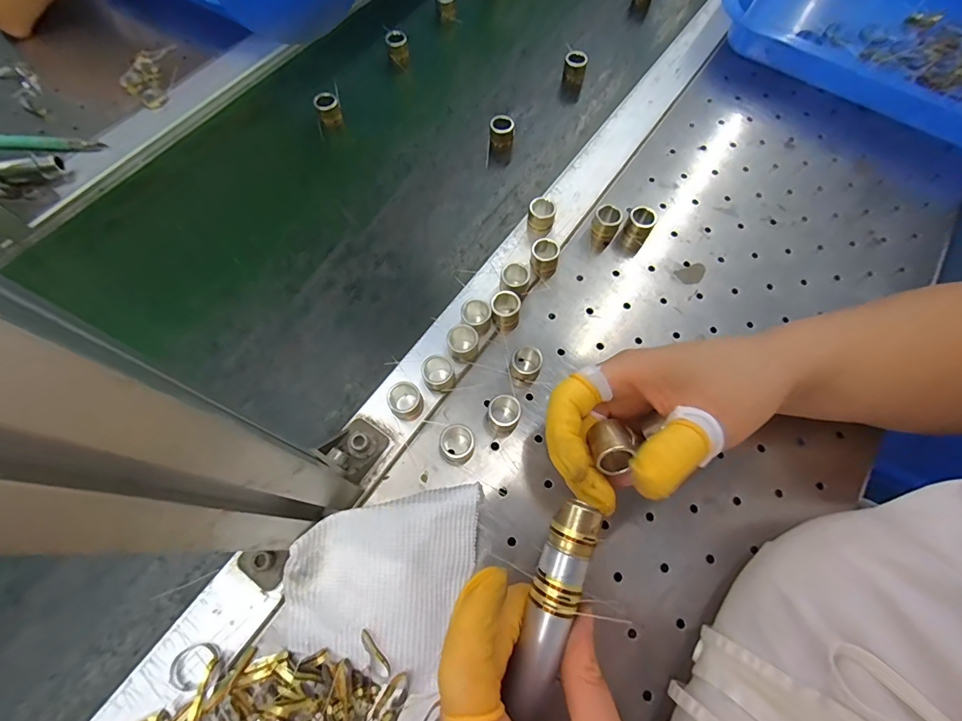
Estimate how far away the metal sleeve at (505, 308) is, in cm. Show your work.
Edge pixels: (505, 290), (505, 332)
Actual size ≈ 2.9 cm
Size in the image = 332 - 290 = 42 px
Focal length ≈ 430 px
Depth = focal length * actual size / size in the image = 430 * 2.9 / 42 = 29.7 cm
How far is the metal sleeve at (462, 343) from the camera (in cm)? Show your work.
Edge pixels: (462, 323), (462, 362)
Actual size ≈ 2.6 cm
Size in the image = 362 - 323 = 39 px
Depth = focal length * actual size / size in the image = 430 * 2.6 / 39 = 28.7 cm
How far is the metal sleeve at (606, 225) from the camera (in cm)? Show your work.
Edge pixels: (613, 205), (595, 250)
Actual size ≈ 3.7 cm
Size in the image = sqrt((613 - 595)^2 + (250 - 205)^2) = 48 px
Depth = focal length * actual size / size in the image = 430 * 3.7 / 48 = 33.1 cm
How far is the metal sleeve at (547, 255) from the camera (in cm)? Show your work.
Edge pixels: (545, 237), (545, 279)
Actual size ≈ 3.1 cm
Size in the image = 279 - 237 = 42 px
Depth = focal length * actual size / size in the image = 430 * 3.1 / 42 = 31.7 cm
